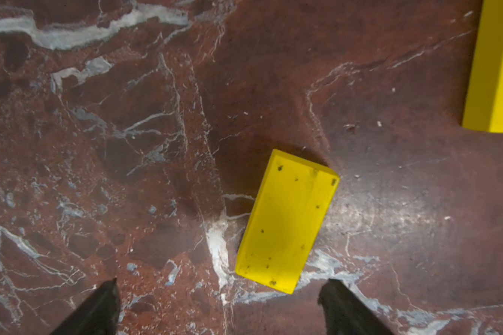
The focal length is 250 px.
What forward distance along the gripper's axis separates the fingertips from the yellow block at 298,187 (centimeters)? About 3.2cm along the axis.
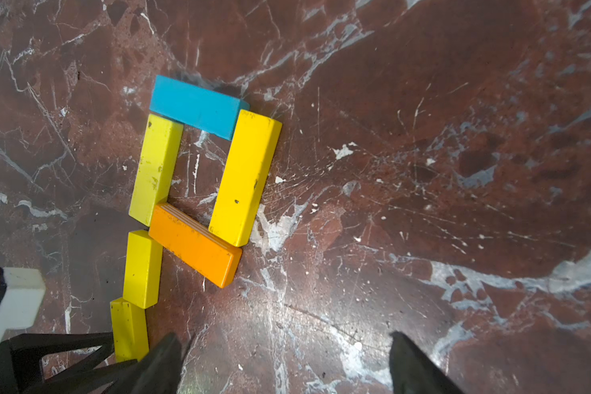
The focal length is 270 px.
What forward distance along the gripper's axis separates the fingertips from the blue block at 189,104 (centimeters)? About 15.9cm along the axis.
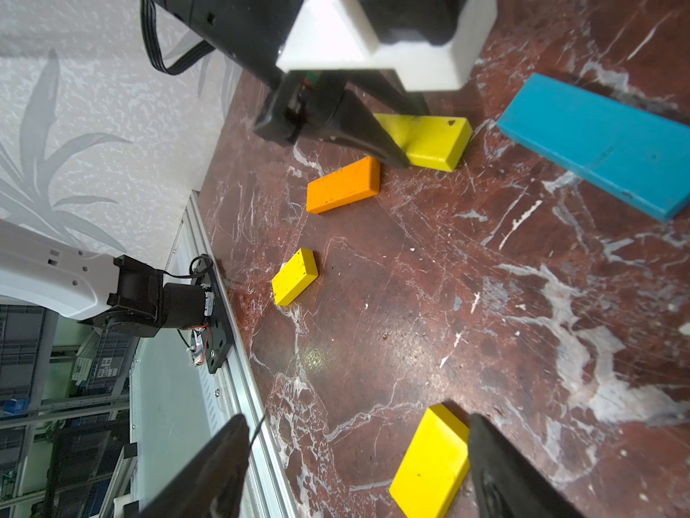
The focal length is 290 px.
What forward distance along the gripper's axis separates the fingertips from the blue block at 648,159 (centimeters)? About 6.4cm along the axis.
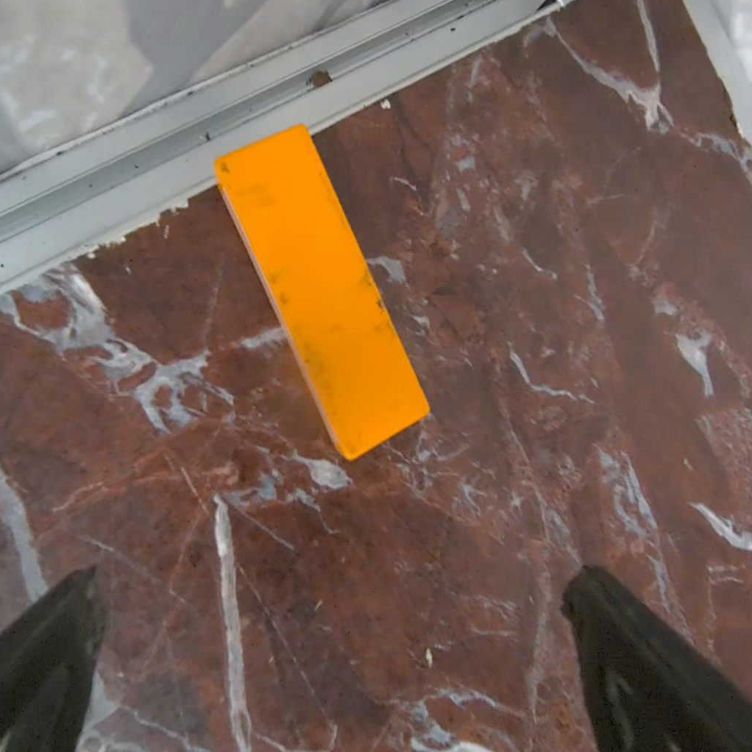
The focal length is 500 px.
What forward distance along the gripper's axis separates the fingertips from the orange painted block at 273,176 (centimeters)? About 7.9cm along the axis.
